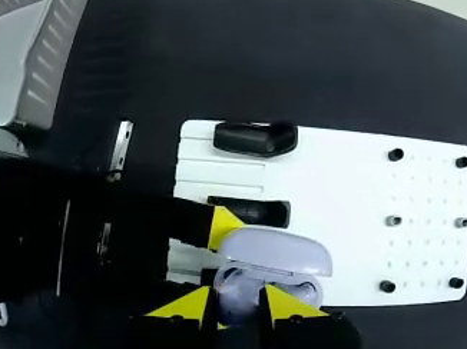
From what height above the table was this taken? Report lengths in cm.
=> It's 26 cm up.
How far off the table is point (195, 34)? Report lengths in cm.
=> Its height is 0 cm.
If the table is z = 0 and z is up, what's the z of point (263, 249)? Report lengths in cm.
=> Its height is 15 cm.
